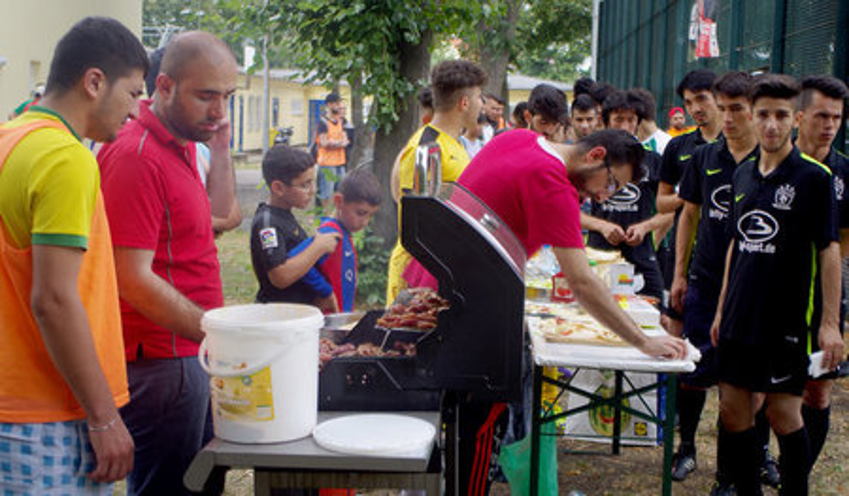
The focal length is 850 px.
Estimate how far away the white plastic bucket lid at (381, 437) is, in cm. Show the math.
Edges: (312, 432), (435, 436)
Actual size ≈ 32.0 cm
Size in pixels = sqrt((435 - 312)^2 + (436 - 432)^2) = 123 px
Distance = focal length * actual size / size in pixels = 850 * 32.0 / 123 = 221.1 cm
